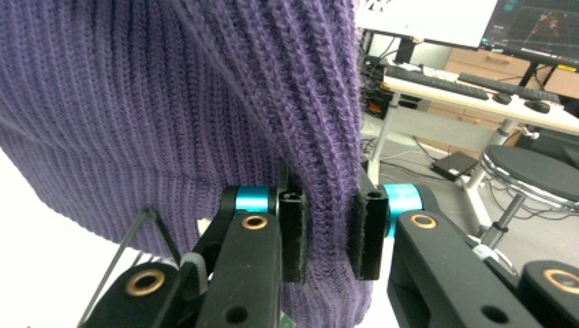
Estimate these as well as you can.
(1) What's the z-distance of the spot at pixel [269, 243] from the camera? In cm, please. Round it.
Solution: 6 cm.
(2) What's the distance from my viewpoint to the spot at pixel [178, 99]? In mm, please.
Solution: 90 mm.
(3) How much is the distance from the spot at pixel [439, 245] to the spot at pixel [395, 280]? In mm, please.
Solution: 18 mm.
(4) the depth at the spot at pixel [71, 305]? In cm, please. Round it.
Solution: 27 cm.
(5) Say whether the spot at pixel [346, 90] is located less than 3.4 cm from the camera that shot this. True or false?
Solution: False.
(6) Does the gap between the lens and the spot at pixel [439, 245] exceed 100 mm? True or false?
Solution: False.
